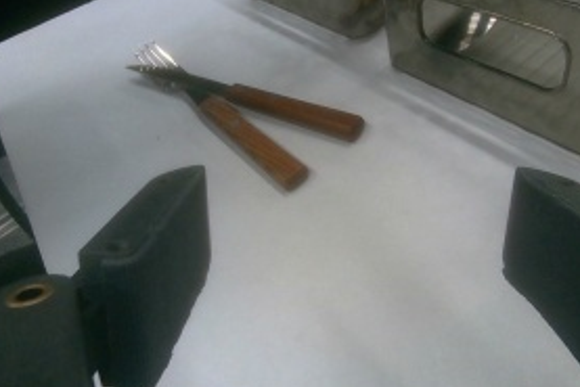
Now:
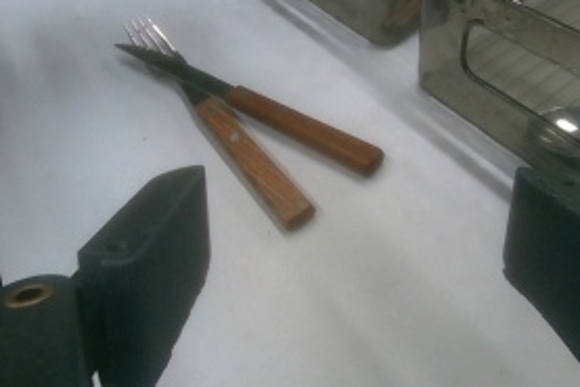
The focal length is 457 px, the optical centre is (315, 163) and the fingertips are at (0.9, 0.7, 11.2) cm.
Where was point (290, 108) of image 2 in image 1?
[282, 95]
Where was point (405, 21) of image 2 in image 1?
[375, 15]
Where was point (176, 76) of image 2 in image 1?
[180, 83]
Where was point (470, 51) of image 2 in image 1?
[426, 22]
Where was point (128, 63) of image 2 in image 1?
[138, 81]
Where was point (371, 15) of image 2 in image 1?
[344, 14]
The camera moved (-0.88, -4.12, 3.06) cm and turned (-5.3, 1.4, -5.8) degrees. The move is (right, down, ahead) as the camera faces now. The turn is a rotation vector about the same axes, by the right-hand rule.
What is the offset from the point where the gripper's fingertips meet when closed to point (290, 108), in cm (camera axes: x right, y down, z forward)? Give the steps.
Same point in image 1: (282, 95)
Lens distortion: small
Without the rotation = (282, 95) rotated by (5.3, -1.4, 5.8) degrees = (279, 47)
Disparity in y = 47 - 108 = -61 px
Pixels from centre = 47 - 163 = -116 px
Depth = (focal length × move down - pixels from centre × move ahead) / disparity = (457 × (-4.12) - (-116) × 3.06) / (-61) = (-1882.84 - (-354.96)) / (-61) = -1527.88 / (-61) = 25.0 cm
Right of the camera = (x - centre x) × depth / focal length = (290 - 315) × 25.0 / 457 = -1.4 cm
Down from the camera = (y - centre y) × depth / focal length = (108 - 163) × 25.0 / 457 = -3.0 cm
From the fingertips = (right, down, depth) - fingertips = (-1.4, -3.0, 25.0) - (0.9, 0.7, 11.2) = (-2.3, -3.7, 13.8) cm
Between the fingers? no
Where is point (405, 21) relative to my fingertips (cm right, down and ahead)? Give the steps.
Same point in image 1: (375, 15)
Lens distortion: small
Without the rotation = (375, 15) rotated by (5.3, -1.4, 5.8) degrees = (383, -26)
Disparity in y = -26 - 21 = -47 px
Pixels from centre = -26 - 163 = -189 px
Depth = (focal length × move down - pixels from centre × move ahead) / disparity = (457 × (-4.12) - (-189) × 3.06) / (-47) = (-1882.84 - (-578.34)) / (-47) = -1304.5 / (-47) = 27.8 cm
Right of the camera = (x - centre x) × depth / focal length = (405 - 315) × 27.8 / 457 = 5.5 cm
Down from the camera = (y - centre y) × depth / focal length = (21 - 163) × 27.8 / 457 = -8.6 cm
From the fingertips = (right, down, depth) - fingertips = (5.5, -8.6, 27.8) - (0.9, 0.7, 11.2) = (4.6, -9.3, 16.6) cm
Between the fingers? no
